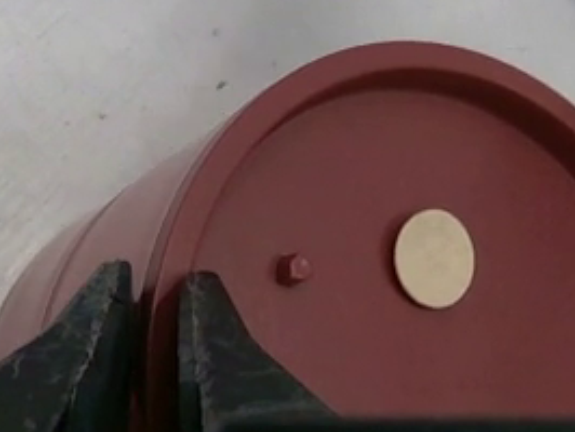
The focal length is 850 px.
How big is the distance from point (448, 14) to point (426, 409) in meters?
0.263

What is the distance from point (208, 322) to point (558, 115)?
0.363 ft

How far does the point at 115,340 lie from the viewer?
0.352ft

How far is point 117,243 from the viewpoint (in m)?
0.161

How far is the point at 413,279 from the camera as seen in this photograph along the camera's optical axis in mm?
176

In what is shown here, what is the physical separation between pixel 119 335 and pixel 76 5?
0.215 m

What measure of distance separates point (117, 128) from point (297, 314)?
0.154m

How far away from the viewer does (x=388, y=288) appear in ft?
0.571

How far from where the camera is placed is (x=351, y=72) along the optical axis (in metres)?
0.169

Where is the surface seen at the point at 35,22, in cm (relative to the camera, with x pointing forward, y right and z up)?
(28.8, -8.8, 6.8)

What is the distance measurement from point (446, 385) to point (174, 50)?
0.184 m

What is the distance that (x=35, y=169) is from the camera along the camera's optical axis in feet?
0.908

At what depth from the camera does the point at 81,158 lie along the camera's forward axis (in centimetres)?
28.6

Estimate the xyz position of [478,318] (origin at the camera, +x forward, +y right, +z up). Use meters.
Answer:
(0.183, 0.039, -0.021)

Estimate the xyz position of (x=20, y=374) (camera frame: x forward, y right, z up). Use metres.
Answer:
(0.093, -0.030, -0.018)

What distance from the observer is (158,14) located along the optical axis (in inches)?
12.42

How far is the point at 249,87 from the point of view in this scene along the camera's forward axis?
0.330 meters
